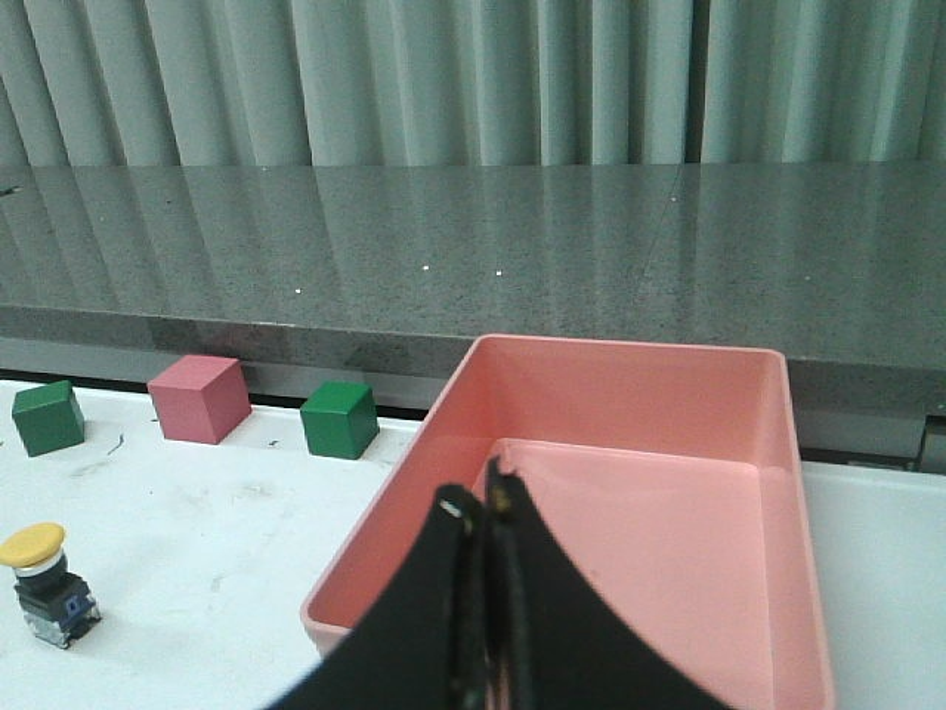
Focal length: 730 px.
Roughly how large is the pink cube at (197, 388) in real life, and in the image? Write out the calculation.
Actual size ≈ 9.4 cm
Edge pixels: (187, 355), (214, 443)
Size in the image = √((214 − 187)² + (443 − 355)²) = 92 px
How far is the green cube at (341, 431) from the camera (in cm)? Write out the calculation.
Actual size ≈ 7.1 cm
Edge pixels: (333, 382), (346, 458)
Size in the image = √((346 − 333)² + (458 − 382)²) = 77 px
Distance = focal length × actual size / size in the image = 730 × 7.1 / 77 = 67.3 cm
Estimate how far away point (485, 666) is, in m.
0.100
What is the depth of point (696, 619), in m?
0.454
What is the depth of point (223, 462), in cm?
65.9
